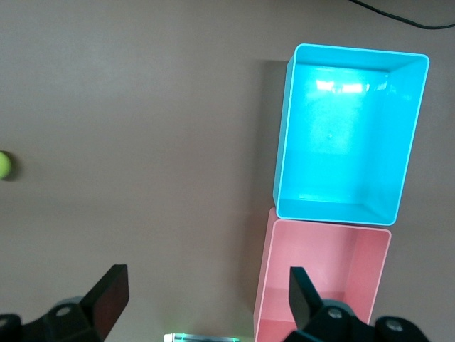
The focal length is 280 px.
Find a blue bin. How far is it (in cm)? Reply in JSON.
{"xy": [351, 102], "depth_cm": 59.2}
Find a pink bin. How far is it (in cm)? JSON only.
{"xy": [342, 258], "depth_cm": 66.3}
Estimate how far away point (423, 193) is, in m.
0.634
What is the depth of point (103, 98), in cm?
58.0
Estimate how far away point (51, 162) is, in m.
0.607
